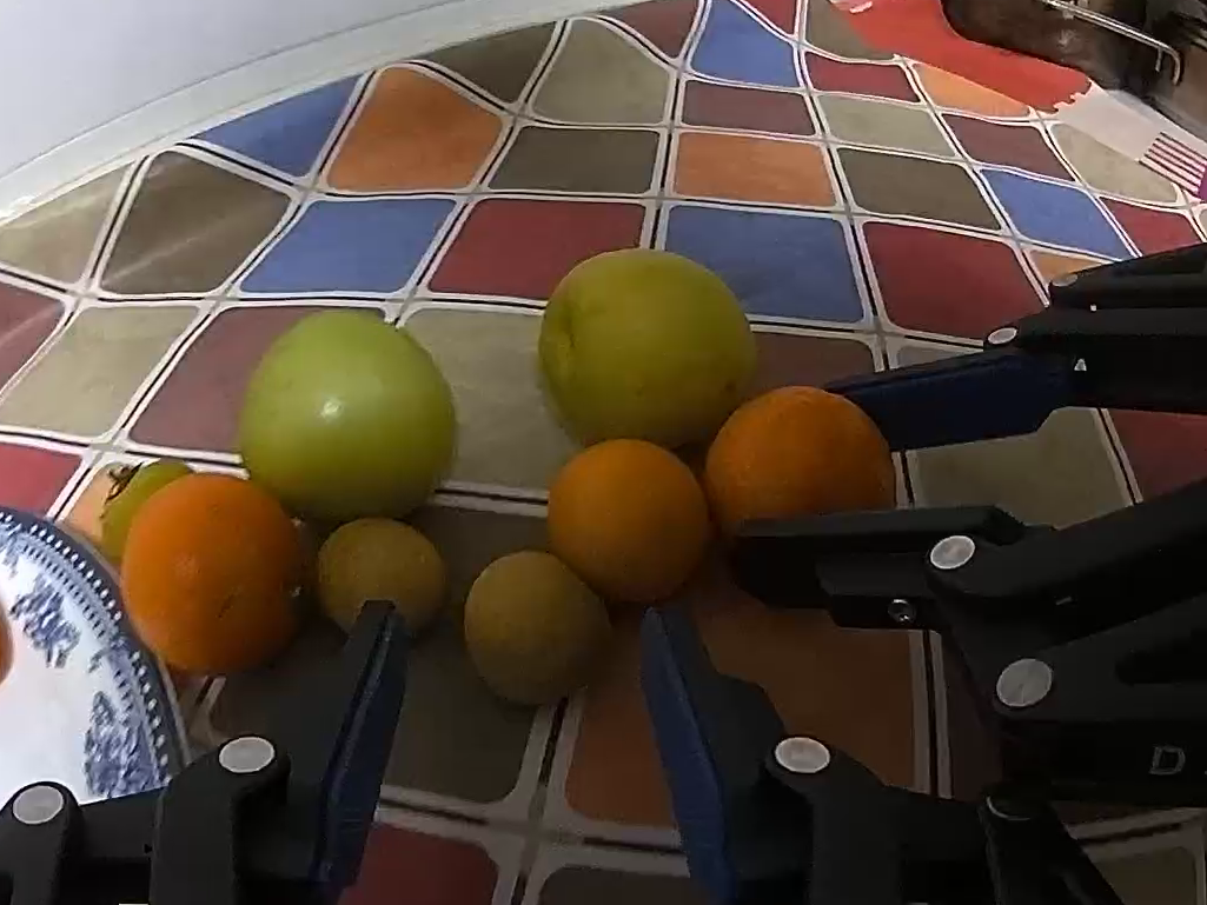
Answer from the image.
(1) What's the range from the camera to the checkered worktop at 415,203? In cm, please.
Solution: Maybe 28.9 cm.
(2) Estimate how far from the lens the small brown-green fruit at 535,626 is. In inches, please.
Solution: The camera is 5.0 in from the small brown-green fruit at 535,626.
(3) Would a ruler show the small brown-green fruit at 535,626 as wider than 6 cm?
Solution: No.
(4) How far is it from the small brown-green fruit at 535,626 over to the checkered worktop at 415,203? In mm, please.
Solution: Straight line: 215 mm.
